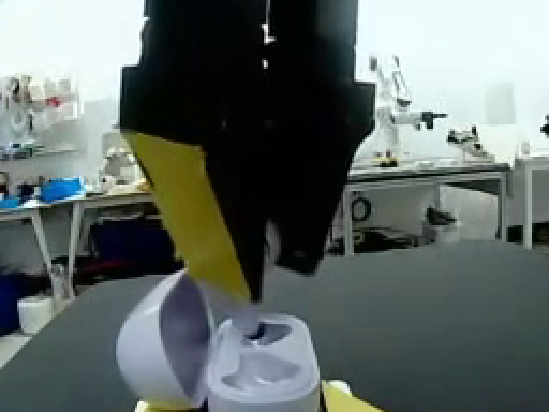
Prompt: Tell me which of the spot at column 460, row 138 and the spot at column 539, row 200 is more distant from the lens.
Response: The spot at column 539, row 200

Prompt: Distance, the spot at column 213, row 11 to the lilac earbud case near column 258, row 406 in millimeters?
Response: 75 millimetres

Prompt: whats closer to the camera the spot at column 337, row 7 or the spot at column 509, row 114
Response: The spot at column 337, row 7

Prompt: Between the spot at column 344, row 142 and the spot at column 543, row 297, how much farther out is the latter in millimeters?
Response: 341 millimetres

Prompt: I want to know how far the lilac earbud case near column 258, row 406 is from the camera. Give it in millimeters.
Response: 85 millimetres

